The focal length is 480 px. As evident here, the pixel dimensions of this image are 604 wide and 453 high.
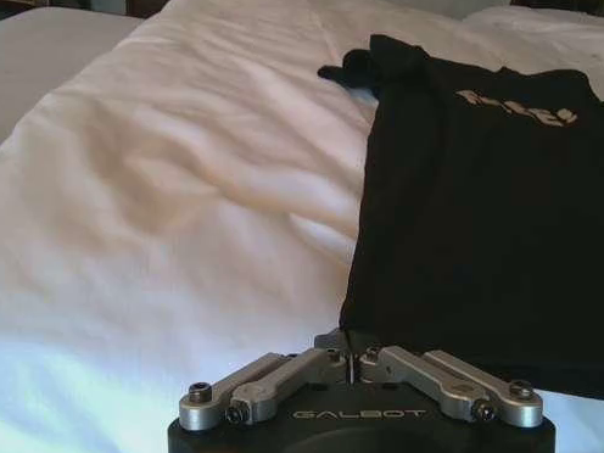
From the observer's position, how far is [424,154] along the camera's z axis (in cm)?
42.0

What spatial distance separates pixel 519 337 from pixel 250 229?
166mm

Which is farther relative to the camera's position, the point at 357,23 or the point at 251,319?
the point at 357,23

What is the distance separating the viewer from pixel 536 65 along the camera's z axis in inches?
37.60

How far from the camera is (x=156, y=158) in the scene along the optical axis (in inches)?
13.82

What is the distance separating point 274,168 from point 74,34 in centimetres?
118.8

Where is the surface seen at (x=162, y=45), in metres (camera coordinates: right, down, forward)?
(-0.173, -0.225, 0.603)

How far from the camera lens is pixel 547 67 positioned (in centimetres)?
95.1

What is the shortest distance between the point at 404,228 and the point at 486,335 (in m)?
0.095

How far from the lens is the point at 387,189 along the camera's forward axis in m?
0.360

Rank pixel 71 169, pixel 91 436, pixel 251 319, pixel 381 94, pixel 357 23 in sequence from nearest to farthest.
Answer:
1. pixel 91 436
2. pixel 251 319
3. pixel 71 169
4. pixel 381 94
5. pixel 357 23

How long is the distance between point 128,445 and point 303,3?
107.7 centimetres

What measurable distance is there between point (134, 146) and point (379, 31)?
792 millimetres

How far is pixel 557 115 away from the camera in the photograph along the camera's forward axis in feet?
2.056

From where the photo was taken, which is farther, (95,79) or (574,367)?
(95,79)

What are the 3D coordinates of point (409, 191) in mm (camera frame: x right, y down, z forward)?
(83, -26, 365)

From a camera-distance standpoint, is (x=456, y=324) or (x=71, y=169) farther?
(x=71, y=169)

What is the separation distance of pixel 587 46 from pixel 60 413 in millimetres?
1488

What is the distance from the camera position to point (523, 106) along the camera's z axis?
2.076 feet

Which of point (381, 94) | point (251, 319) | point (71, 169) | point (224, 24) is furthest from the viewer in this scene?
point (224, 24)

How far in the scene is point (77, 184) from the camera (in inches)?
12.05

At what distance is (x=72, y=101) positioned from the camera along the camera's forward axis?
0.417 m

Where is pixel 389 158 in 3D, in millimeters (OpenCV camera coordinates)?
(74, -57, 403)
